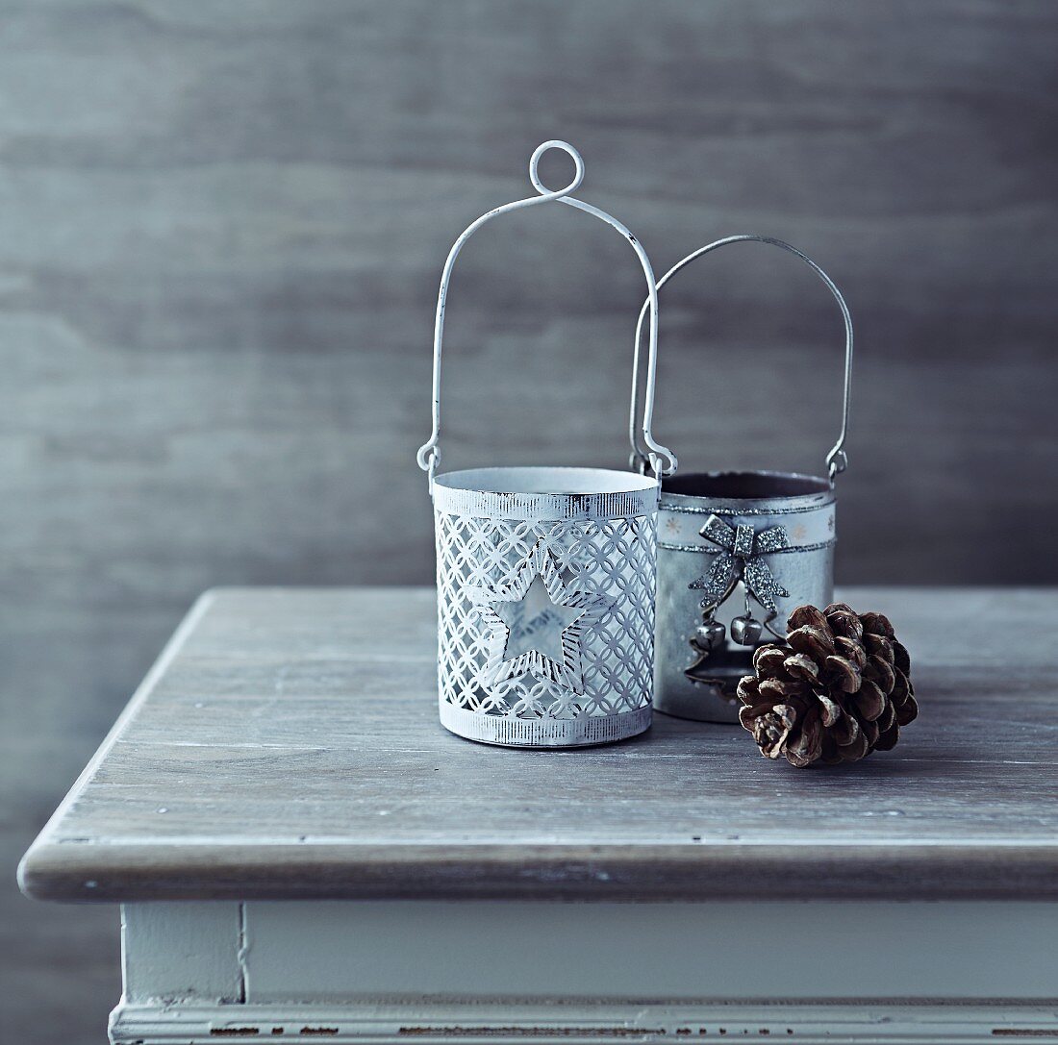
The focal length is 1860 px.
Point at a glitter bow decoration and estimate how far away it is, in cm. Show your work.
Pixel: (742, 561)
Edges: (708, 518), (778, 611)
Span in pixels = √((778 − 708)² + (611 − 518)²) = 116 px
True span ≈ 4.1 cm
Depth = focal length × true span ÷ span in pixels = 1860 × 4.1 ÷ 116 = 65.7 cm
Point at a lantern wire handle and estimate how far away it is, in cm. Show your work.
Pixel: (547, 193)
Edges: (538, 146), (655, 473)
Span in pixels = √((655 − 538)² + (473 − 146)²) = 347 px
True span ≈ 12.3 cm
Depth = focal length × true span ÷ span in pixels = 1860 × 12.3 ÷ 347 = 65.9 cm
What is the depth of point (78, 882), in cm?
55.5
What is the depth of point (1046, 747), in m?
0.65
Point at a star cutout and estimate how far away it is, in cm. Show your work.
Pixel: (538, 624)
Edges: (533, 674), (541, 541)
Span in pixels = √((541 − 533)² + (674 − 541)²) = 133 px
True span ≈ 4.5 cm
Depth = focal length × true span ÷ span in pixels = 1860 × 4.5 ÷ 133 = 62.9 cm
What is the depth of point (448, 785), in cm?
60.8
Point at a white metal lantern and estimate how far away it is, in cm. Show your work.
Pixel: (545, 572)
Edges: (545, 746), (549, 145)
Span in pixels = √((549 − 545)² + (746 − 145)²) = 601 px
True span ≈ 20.5 cm
Depth = focal length × true span ÷ span in pixels = 1860 × 20.5 ÷ 601 = 63.4 cm
